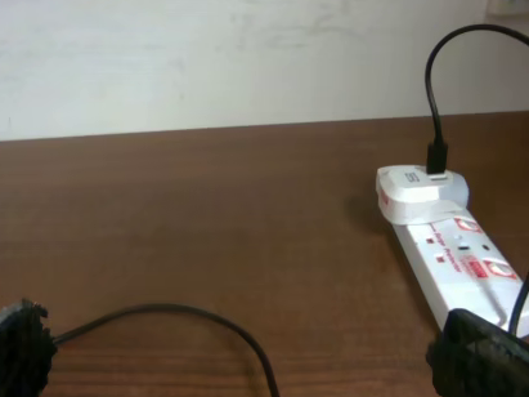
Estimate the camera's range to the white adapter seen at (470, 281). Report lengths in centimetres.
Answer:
About 29.3 centimetres.
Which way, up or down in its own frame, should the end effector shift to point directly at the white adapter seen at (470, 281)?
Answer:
Down.
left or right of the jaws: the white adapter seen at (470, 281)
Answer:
Right.
